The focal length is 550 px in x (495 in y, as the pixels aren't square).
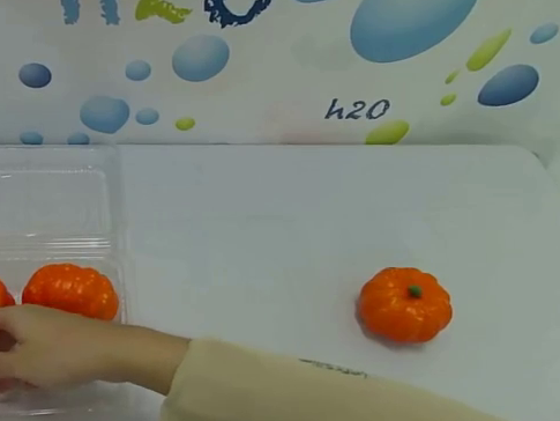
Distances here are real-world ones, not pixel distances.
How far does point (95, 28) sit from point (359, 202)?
370mm

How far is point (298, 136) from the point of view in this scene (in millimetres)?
749

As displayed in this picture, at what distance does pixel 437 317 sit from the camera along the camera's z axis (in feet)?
1.857

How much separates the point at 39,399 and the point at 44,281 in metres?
0.114

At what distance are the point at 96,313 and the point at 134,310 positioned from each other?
99 mm

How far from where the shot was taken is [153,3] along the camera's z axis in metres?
0.527

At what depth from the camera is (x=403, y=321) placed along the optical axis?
0.558 m

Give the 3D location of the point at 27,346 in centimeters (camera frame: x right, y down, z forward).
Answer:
(-16.6, 10.0, 33.9)

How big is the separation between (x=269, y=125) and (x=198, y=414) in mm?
480

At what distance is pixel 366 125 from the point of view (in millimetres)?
772

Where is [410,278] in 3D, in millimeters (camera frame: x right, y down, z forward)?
(122, 75, 583)

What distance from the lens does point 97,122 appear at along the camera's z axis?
0.626 metres

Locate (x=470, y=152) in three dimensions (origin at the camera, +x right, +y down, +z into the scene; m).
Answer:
(0.241, -0.079, 0.837)

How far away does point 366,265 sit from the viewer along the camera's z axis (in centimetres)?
65.5

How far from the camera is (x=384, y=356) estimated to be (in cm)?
57.6

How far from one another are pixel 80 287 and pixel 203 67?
0.303 m

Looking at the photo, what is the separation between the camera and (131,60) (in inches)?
22.64
